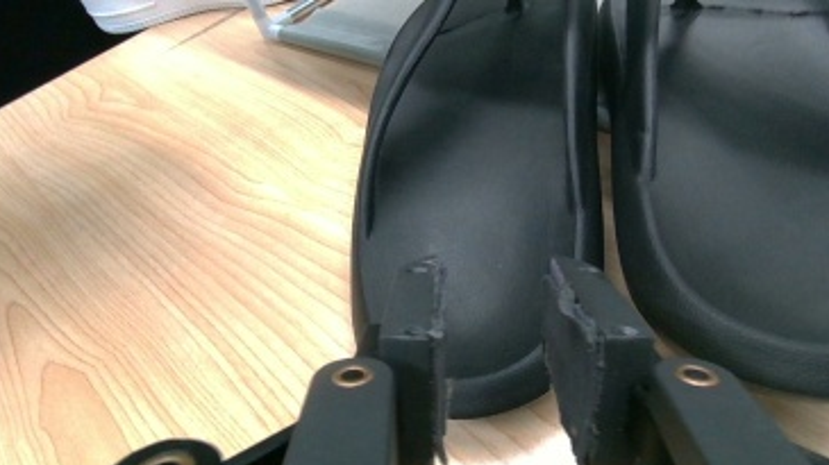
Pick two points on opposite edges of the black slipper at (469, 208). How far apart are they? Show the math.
Physical size ≈ 9.1 cm
Opposite edges: (357, 208), (598, 208)
Size in the image = 598 - 357 = 241 px
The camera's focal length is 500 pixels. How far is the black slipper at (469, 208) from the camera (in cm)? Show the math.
Distance from the camera = focal length × physical size / size in the image = 500 × 9.1 / 241 = 18.9 cm
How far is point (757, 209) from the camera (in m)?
0.147
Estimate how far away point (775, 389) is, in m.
0.116
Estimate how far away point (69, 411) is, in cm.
20.0
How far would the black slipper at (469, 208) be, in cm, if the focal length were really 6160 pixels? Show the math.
Distance from the camera = focal length × physical size / size in the image = 6160 × 9.1 / 241 = 232.6 cm
